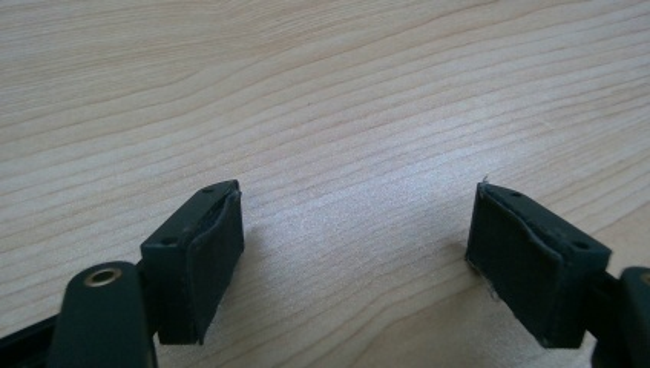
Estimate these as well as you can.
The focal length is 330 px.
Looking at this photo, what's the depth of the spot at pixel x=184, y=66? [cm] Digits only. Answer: 14.7
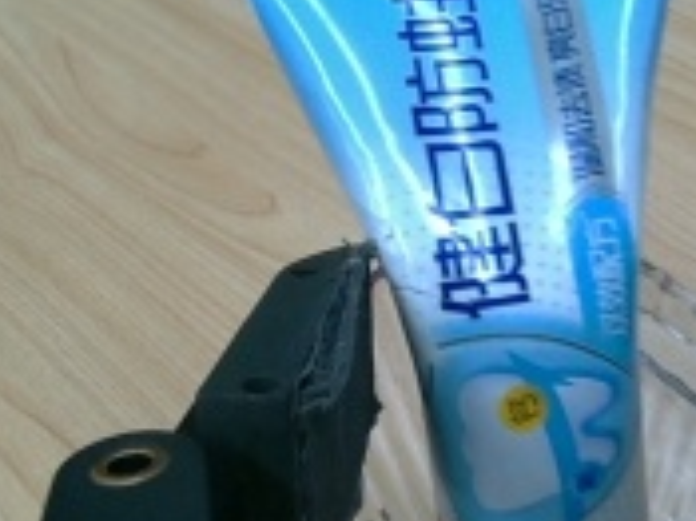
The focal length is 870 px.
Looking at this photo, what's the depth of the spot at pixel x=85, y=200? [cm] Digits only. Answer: 32.0
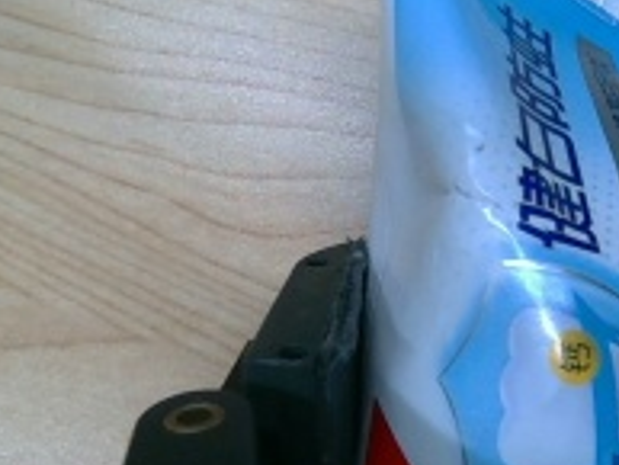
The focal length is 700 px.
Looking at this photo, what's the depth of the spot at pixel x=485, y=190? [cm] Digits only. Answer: 6.7
